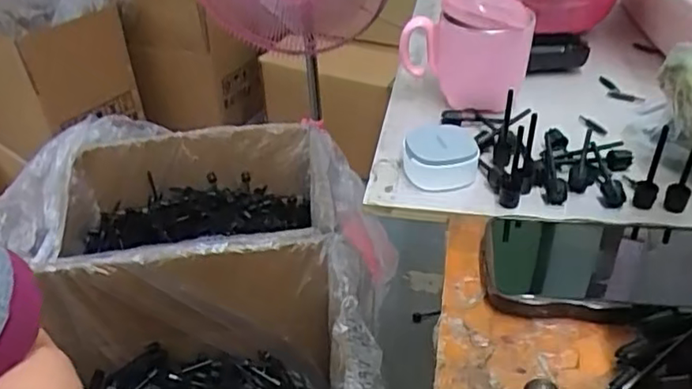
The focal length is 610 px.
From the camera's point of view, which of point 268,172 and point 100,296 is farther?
point 268,172

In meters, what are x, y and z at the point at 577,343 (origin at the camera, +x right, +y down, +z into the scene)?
(0.126, 0.081, 0.334)

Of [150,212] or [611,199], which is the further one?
[150,212]

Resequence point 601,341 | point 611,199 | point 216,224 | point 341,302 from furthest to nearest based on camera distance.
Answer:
1. point 216,224
2. point 341,302
3. point 611,199
4. point 601,341

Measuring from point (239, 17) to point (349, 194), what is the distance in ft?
1.182

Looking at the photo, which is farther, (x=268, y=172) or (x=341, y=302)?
(x=268, y=172)

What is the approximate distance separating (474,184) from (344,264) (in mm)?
343

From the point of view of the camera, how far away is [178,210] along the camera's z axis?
107.4 cm

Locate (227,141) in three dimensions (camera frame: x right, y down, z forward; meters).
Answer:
(-0.216, -0.096, 1.112)

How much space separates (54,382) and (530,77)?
49.0 cm

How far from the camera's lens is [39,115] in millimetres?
1642

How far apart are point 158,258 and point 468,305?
55.5 centimetres

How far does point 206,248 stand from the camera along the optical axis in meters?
0.816

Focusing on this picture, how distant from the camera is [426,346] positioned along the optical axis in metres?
1.216

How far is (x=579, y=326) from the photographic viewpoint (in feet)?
1.129

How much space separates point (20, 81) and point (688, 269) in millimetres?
1655

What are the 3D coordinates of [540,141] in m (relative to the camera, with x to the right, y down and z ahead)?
(0.161, -0.044, 0.506)

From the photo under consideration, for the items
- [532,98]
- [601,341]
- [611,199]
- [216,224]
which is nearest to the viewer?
[601,341]

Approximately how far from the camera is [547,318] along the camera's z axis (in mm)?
349

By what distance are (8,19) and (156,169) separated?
103.9 centimetres

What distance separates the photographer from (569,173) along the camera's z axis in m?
0.460

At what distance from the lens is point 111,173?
112.5 cm

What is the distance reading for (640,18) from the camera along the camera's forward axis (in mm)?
649
